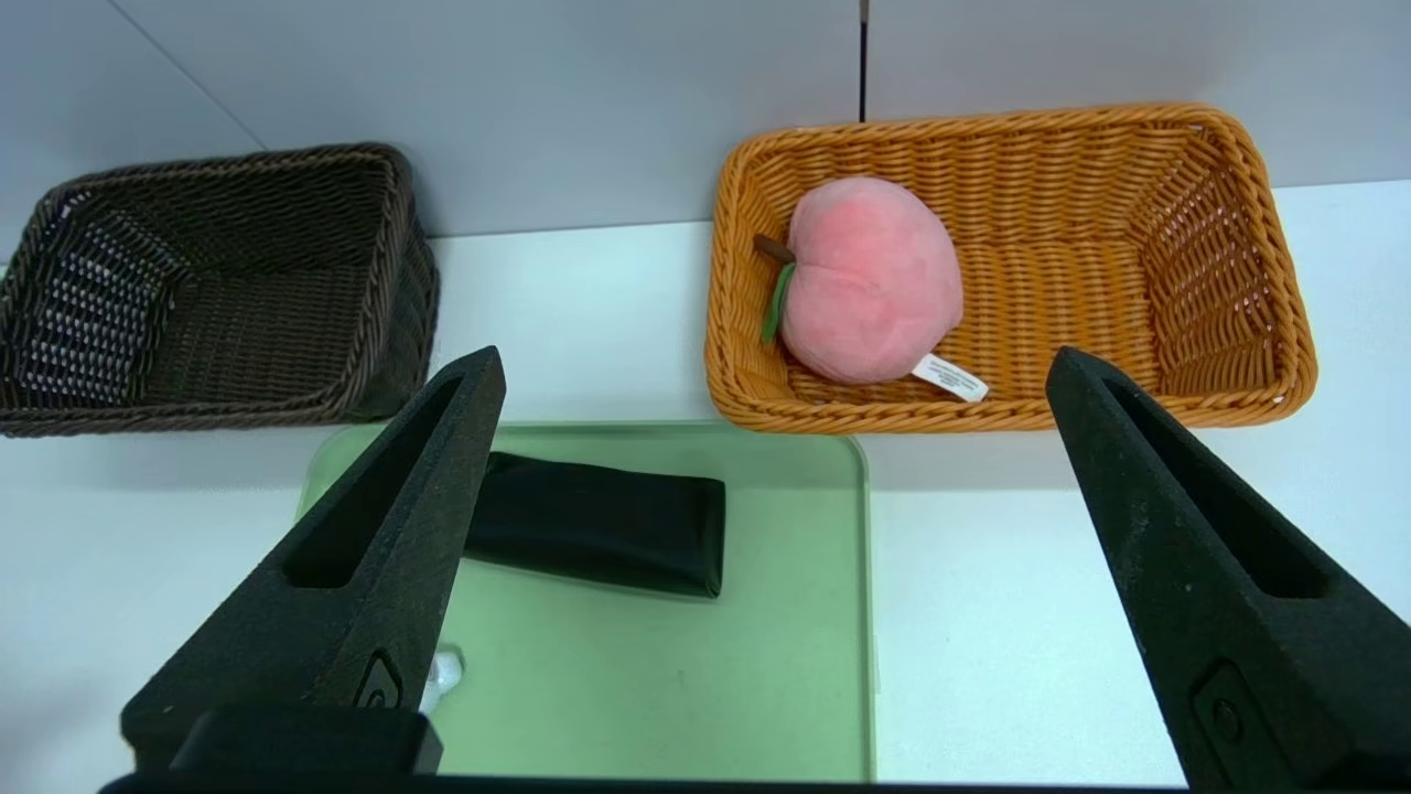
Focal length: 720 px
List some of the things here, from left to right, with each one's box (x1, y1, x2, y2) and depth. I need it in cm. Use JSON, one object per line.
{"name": "brown wicker basket", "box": [0, 144, 439, 436], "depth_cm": 56.5}
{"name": "green tray", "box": [300, 423, 873, 782], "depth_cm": 40.3}
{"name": "white plastic object", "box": [419, 648, 464, 715], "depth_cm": 42.4}
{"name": "black pouch", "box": [465, 452, 725, 598], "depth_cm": 41.5}
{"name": "brown wicker basket", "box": [706, 105, 1316, 434], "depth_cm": 44.9}
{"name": "pink plush peach", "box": [782, 178, 963, 384], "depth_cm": 38.2}

